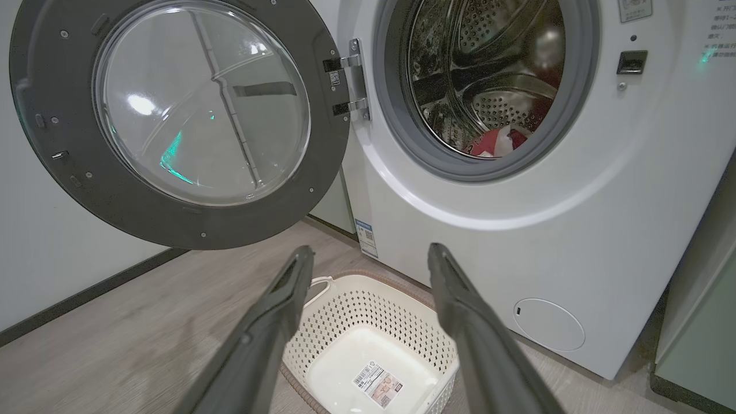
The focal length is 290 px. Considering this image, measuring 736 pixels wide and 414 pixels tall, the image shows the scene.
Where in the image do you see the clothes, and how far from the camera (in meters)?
(489, 144), 0.599 meters

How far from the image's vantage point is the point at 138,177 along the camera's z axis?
0.406m

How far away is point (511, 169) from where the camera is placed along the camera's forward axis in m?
0.420

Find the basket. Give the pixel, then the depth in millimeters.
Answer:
(333, 323), 597 millimeters

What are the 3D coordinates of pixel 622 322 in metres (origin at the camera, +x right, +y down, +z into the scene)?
(0.359, 0.164, 0.384)

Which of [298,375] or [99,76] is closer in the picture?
[99,76]

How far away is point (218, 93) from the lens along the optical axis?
42.6 cm

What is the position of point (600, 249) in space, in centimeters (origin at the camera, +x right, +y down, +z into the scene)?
(30.4, 5.6, 36.2)

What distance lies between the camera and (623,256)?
34.6 centimetres

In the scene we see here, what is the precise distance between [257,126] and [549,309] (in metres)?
0.579

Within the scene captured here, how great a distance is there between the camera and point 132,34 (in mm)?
348

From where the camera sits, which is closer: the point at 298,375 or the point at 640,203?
the point at 640,203

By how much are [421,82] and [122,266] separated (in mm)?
1154

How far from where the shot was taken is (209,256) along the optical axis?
1.015m

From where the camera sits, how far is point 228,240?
0.516 meters

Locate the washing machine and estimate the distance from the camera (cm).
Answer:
(605,218), 34.2 cm

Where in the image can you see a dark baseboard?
(85, 294)

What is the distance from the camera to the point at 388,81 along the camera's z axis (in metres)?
0.516

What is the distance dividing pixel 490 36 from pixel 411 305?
2.064 ft

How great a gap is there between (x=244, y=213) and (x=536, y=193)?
0.482 metres

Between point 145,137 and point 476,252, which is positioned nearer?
point 145,137
